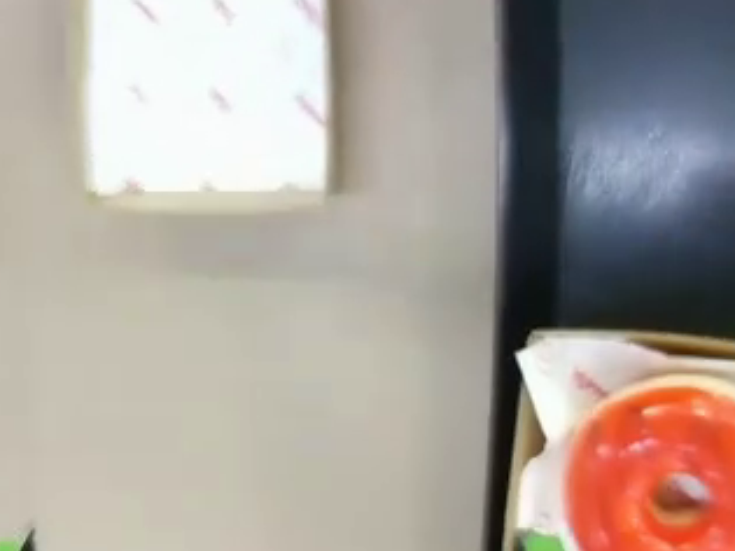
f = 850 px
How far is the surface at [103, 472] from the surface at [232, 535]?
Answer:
Estimated: 87 millimeters.
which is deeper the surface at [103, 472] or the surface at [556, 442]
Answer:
The surface at [103, 472] is deeper.
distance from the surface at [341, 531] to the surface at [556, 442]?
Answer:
About 138 millimeters.
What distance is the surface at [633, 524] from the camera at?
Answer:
Somewhere near 299 millimeters.
